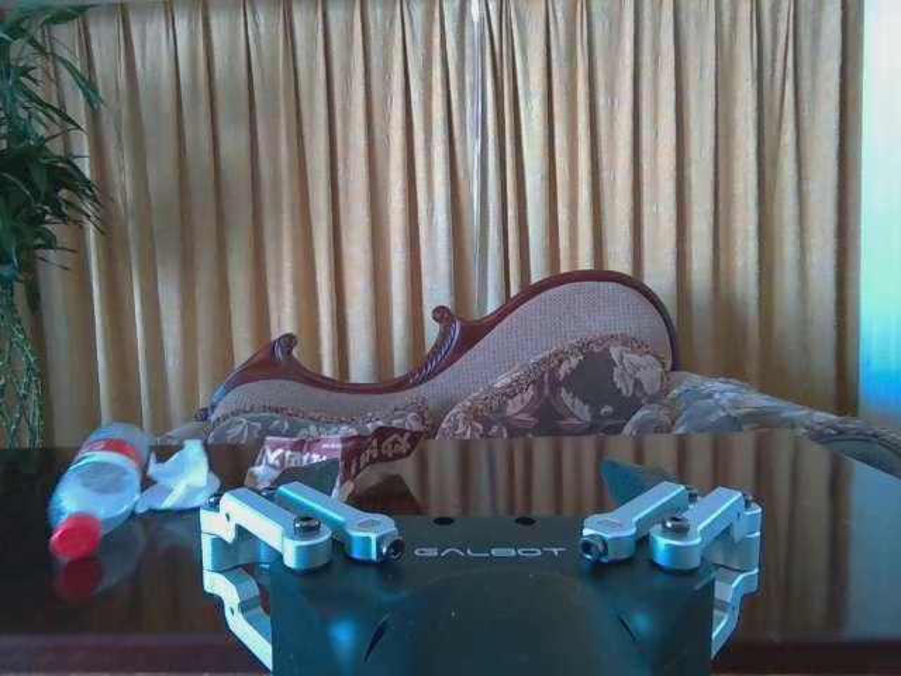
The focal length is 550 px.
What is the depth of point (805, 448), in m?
0.671
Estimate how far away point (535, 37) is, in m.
2.375
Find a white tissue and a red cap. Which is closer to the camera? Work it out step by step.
White tissue: at (186, 482), depth ≈ 53.8 cm
Red cap: at (76, 535), depth ≈ 43.1 cm
Compare the depths: 43.1 < 53.8
Closer: red cap
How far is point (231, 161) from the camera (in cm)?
244.1
